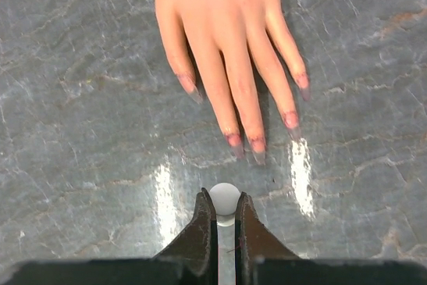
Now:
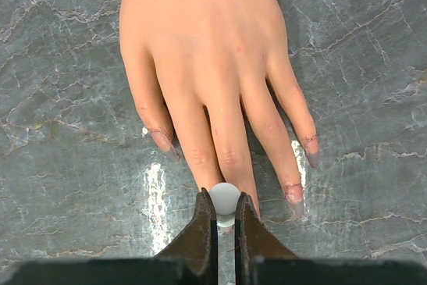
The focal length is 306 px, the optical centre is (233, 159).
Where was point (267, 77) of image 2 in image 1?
[266, 27]
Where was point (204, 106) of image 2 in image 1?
[220, 50]
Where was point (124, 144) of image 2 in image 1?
[156, 91]
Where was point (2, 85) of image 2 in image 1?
[61, 50]
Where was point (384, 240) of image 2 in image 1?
[365, 156]
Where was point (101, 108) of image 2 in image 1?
[138, 63]
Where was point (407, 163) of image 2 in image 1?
[378, 94]
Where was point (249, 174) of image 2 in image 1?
[256, 103]
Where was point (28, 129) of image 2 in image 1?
[80, 84]
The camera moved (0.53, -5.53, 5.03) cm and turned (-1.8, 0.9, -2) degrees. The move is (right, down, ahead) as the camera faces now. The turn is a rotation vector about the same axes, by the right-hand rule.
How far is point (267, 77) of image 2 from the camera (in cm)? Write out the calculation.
Same point in image 1: (266, 27)
Lens distortion: small
With the camera's turn undone = (266, 27) rotated by (1.8, -0.9, 2) degrees = (266, 17)
Disparity in y = 17 - 77 = -60 px
Pixels from centre = 17 - 159 = -142 px
Depth = (focal length × move down - pixels from centre × move ahead) / disparity = (306 × (-5.53) - (-142) × 5.03) / (-60) = (-1692.18 - (-714.26)) / (-60) = -977.92 / (-60) = 16.3 cm
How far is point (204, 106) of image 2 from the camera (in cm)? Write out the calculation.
Same point in image 1: (220, 50)
Lens distortion: small
With the camera's turn undone = (220, 50) rotated by (1.8, -0.9, 2) degrees = (219, 38)
Disparity in y = 38 - 106 = -68 px
Pixels from centre = 38 - 159 = -121 px
Depth = (focal length × move down - pixels from centre × move ahead) / disparity = (306 × (-5.53) - (-121) × 5.03) / (-68) = (-1692.18 - (-608.63)) / (-68) = -1083.55 / (-68) = 15.9 cm
